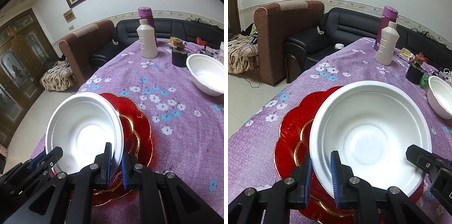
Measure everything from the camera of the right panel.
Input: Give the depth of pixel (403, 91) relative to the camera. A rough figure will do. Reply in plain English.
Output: The distance from the camera to pixel (403, 91) is 0.34 m.
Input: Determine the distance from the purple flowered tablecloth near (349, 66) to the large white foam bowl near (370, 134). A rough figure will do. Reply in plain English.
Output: Measured point to point, the purple flowered tablecloth near (349, 66) and the large white foam bowl near (370, 134) are 0.24 m apart.
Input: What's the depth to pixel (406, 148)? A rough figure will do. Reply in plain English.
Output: Pixel (406, 148) is at a depth of 0.15 m.
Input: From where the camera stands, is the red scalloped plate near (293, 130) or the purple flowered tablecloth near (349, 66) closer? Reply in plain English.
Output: Comparing how far the red scalloped plate near (293, 130) and the purple flowered tablecloth near (349, 66) are from the camera, the nearer is the red scalloped plate.
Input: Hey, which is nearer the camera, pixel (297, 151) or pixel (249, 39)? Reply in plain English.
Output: Between pixel (297, 151) and pixel (249, 39), the one closer to the camera is pixel (297, 151).
